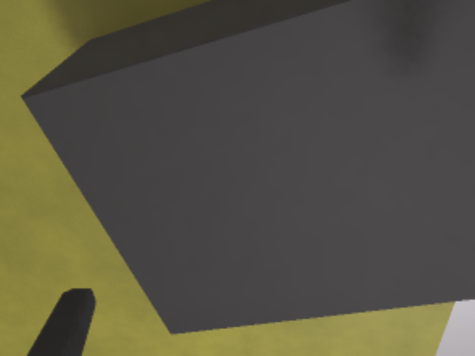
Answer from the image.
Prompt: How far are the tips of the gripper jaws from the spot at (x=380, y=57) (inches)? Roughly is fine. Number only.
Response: 3

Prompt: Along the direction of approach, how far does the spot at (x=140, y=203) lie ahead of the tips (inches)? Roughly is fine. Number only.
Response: 3

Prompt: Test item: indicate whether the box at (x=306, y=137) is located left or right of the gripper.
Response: right

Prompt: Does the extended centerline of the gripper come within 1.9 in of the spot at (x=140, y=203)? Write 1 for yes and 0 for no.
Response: 0

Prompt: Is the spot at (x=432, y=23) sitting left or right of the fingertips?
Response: right

